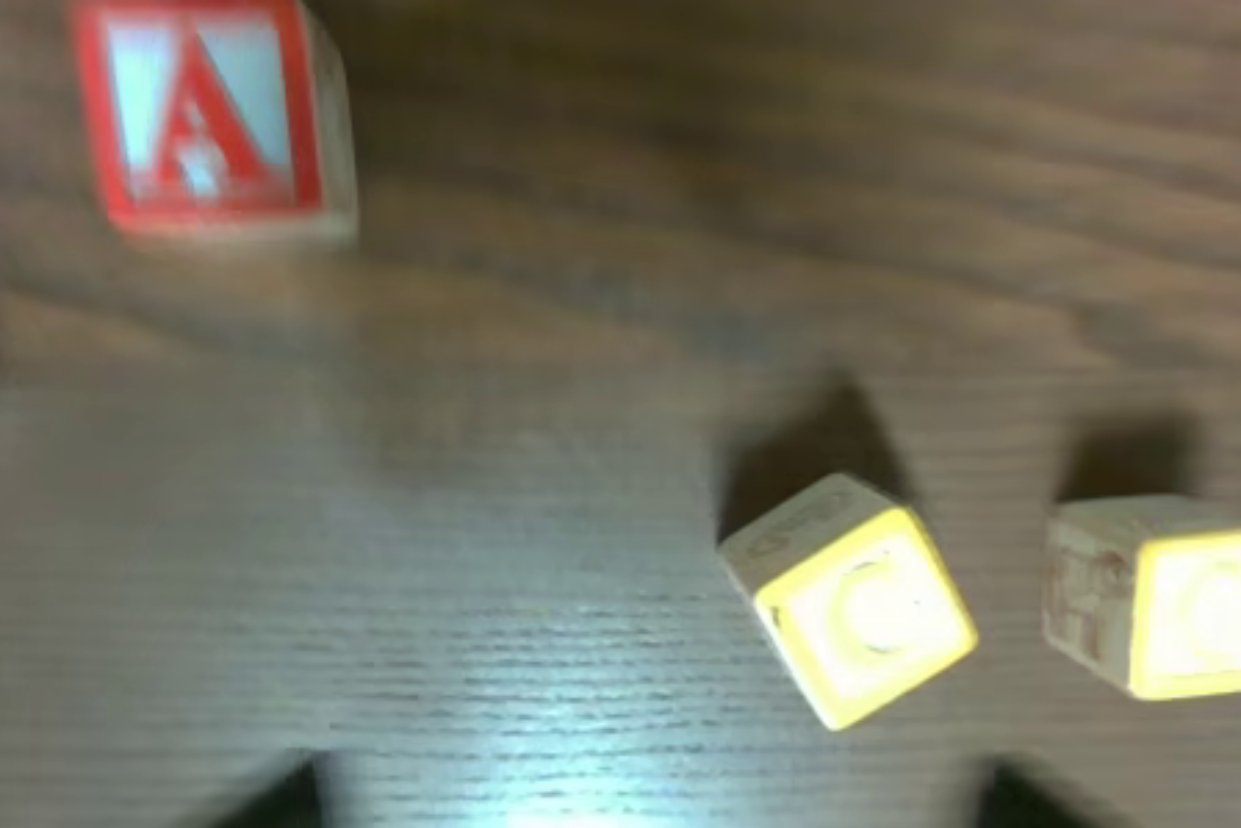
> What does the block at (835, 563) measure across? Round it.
roughly 3 centimetres
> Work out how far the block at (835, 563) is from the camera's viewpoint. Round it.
roughly 15 centimetres
